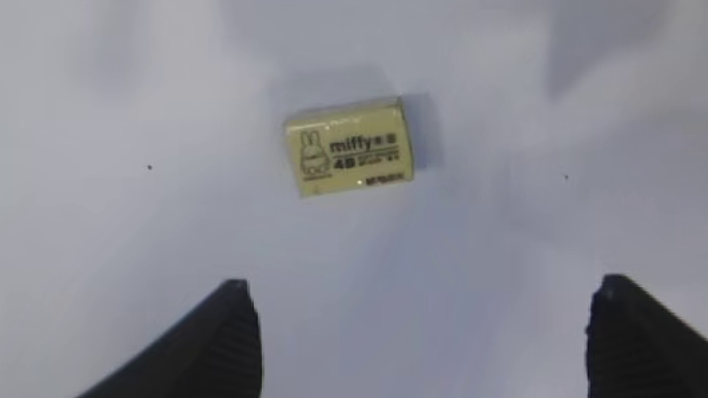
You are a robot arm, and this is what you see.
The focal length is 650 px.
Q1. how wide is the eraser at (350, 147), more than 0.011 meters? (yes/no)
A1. yes

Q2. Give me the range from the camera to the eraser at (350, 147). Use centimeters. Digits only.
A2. 17.6

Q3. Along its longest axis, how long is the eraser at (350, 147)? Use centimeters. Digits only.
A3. 3.3

